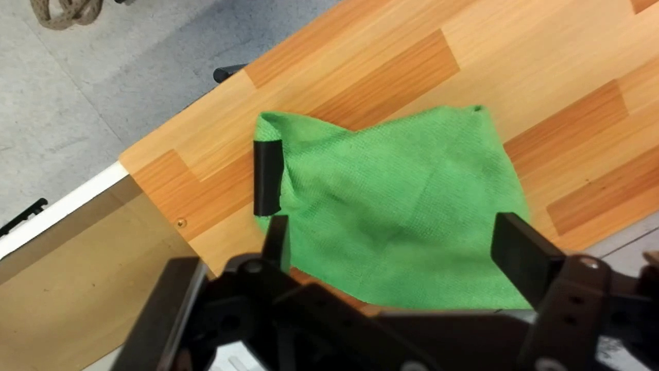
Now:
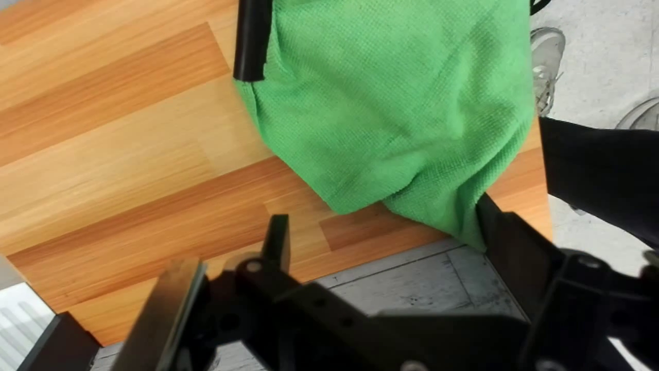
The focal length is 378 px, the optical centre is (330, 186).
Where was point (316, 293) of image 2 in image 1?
on the gripper
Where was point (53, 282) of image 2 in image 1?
hidden
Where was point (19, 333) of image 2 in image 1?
out of view
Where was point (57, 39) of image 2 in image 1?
[307, 79]
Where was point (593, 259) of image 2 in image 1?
on the gripper
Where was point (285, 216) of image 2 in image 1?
on the gripper
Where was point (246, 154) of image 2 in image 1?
hidden
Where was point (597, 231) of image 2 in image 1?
out of view
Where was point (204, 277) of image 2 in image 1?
on the gripper
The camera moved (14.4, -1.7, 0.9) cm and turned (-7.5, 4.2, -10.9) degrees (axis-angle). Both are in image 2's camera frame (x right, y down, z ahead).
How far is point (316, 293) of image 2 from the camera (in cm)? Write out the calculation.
Same point in image 1: it moves with the camera, so can't triangulate
Depth ≈ 9.4 cm
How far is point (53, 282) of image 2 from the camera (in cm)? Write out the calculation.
Same point in image 1: hidden, so can't triangulate
Depth ≈ 30.8 cm
